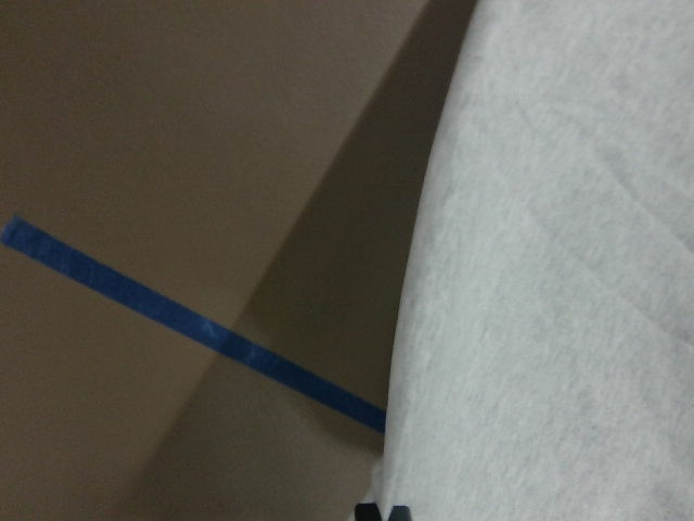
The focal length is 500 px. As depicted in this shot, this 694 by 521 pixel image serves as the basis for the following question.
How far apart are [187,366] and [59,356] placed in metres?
0.045

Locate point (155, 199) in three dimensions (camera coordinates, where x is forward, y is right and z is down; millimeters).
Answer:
(184, -70, -23)

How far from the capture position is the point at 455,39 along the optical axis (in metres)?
0.206

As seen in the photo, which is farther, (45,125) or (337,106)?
(337,106)

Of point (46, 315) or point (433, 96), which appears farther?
point (433, 96)

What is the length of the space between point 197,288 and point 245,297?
0.019 metres

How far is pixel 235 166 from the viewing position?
0.190 meters

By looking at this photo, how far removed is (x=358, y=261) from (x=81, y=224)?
0.105m

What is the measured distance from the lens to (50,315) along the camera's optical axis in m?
0.179

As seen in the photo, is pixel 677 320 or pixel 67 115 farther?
pixel 677 320

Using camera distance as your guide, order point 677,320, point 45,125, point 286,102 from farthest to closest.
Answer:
point 677,320
point 286,102
point 45,125

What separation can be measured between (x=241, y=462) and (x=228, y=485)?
1.1 cm

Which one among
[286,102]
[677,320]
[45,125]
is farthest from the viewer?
[677,320]

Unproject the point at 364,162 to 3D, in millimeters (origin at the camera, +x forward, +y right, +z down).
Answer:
(205, 7, -41)

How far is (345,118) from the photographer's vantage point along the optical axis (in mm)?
199

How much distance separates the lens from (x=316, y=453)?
0.223 meters

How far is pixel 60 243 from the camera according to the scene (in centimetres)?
17.6

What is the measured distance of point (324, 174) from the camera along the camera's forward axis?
0.201m

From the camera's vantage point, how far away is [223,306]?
19.9cm

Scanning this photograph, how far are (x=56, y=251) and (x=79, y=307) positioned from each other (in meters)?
0.021

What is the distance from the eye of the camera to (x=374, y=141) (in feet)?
0.671

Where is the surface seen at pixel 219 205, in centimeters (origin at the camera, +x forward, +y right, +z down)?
(19.1, -4.9, -2.2)
